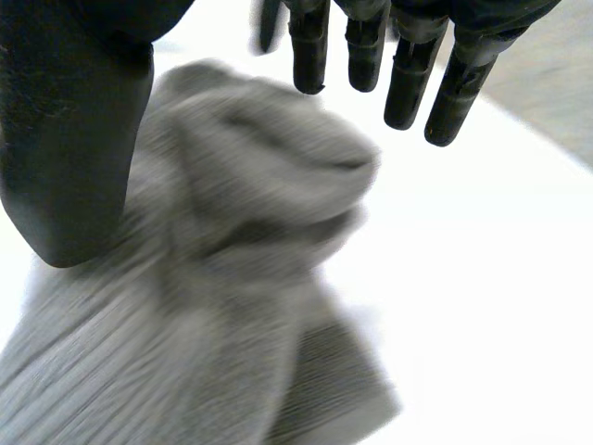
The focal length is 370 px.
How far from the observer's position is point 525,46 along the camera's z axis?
2.204 ft

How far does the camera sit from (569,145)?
628mm

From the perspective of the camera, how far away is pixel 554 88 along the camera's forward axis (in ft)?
2.09

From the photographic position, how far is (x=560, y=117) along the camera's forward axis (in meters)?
0.64

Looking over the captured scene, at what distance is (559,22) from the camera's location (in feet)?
2.04

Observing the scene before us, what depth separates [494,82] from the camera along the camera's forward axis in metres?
0.73

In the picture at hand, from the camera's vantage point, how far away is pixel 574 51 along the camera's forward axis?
607mm

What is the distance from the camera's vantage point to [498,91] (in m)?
0.73
